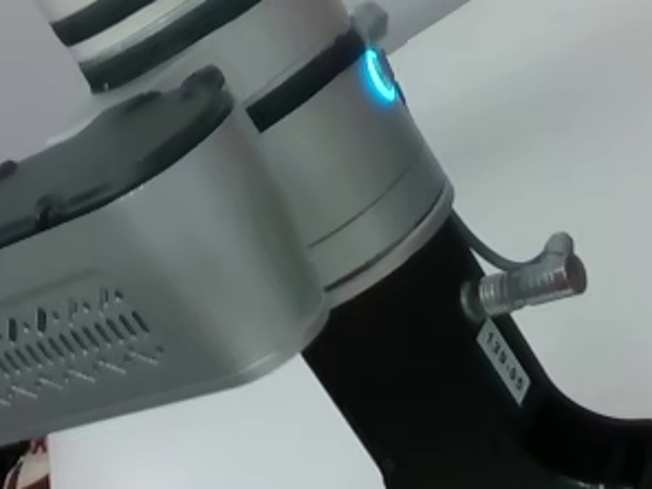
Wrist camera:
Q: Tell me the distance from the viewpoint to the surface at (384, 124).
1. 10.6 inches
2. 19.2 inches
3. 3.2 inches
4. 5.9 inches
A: 1.
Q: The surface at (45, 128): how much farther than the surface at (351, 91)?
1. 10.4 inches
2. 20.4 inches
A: 2.
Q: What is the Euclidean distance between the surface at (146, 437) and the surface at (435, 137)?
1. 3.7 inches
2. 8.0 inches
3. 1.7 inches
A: 2.
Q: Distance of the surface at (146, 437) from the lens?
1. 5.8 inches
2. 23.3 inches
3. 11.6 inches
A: 2.
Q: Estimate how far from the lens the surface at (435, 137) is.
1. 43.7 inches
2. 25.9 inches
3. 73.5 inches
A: 2.
